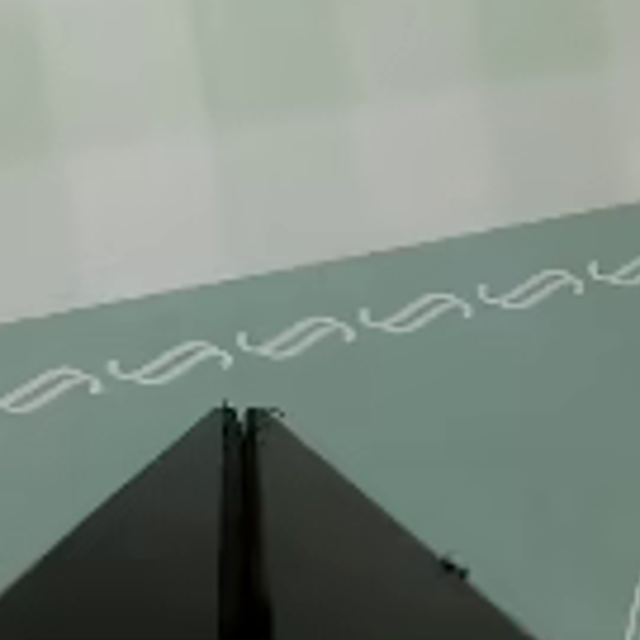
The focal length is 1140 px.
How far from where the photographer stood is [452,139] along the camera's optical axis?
0.316 meters

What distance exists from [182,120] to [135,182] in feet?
0.067

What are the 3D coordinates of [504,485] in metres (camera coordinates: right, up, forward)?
(0.053, -0.047, 0.330)

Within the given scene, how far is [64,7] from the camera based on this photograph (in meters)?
0.283

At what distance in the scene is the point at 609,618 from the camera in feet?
1.126

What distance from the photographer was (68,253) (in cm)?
29.0

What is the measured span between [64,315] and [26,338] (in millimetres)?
11

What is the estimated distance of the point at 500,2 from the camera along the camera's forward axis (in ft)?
1.037

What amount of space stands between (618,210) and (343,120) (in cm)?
8.7

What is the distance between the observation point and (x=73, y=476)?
29.6 centimetres

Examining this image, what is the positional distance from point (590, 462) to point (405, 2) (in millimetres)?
142

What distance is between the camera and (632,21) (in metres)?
0.328

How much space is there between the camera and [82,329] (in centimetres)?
29.3

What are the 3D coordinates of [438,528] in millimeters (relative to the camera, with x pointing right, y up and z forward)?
(33, -59, 326)

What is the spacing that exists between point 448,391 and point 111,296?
98 millimetres

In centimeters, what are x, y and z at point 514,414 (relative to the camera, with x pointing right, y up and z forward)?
(5.5, -2.7, 32.9)

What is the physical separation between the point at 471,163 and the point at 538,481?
93mm

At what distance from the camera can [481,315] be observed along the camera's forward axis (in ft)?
1.062
